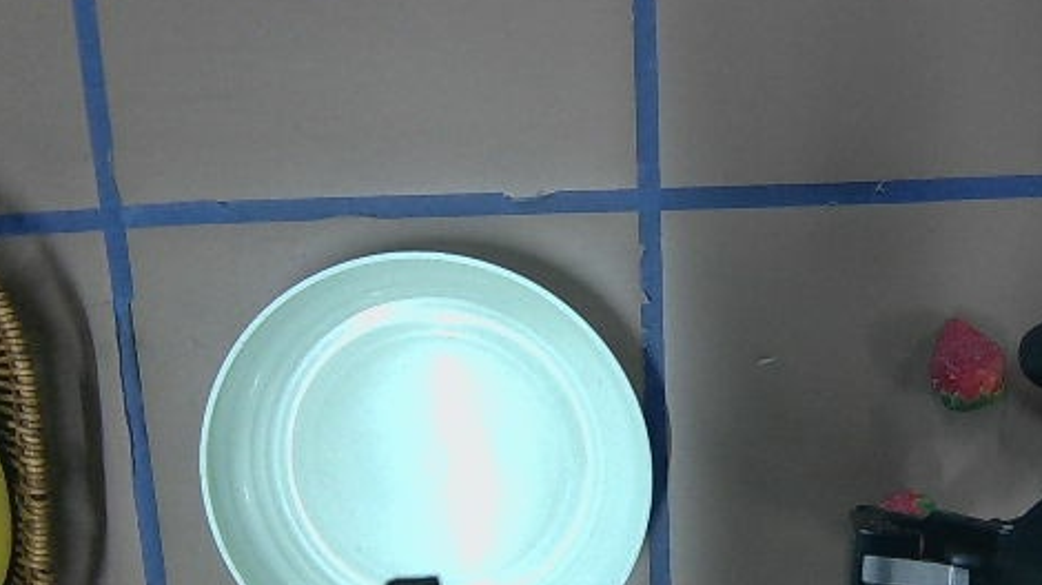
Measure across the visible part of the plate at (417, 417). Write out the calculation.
True span ≈ 19.6 cm
Edges: (205, 425), (648, 504)
Apparent span = √((648 − 205)² + (504 − 425)²) = 450 px
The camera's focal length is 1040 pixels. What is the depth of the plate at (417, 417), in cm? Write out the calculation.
Depth = focal length × true span / apparent span = 1040 × 19.6 / 450 = 45.3 cm
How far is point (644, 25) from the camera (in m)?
0.432
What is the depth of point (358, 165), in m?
0.445
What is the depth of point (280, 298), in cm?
44.0
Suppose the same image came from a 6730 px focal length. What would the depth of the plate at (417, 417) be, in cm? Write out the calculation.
Depth = focal length × true span / apparent span = 6730 × 19.6 / 450 = 293.1 cm
